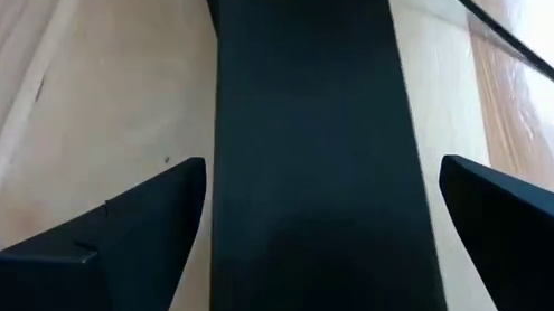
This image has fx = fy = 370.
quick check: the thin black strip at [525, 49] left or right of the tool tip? right
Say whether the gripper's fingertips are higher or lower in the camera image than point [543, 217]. higher
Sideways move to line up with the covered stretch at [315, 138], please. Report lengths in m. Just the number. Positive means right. -0.008
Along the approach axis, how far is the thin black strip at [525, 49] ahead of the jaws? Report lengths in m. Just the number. 0.083
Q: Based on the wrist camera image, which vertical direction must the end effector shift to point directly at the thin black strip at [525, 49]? up
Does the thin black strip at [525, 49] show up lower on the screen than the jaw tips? no
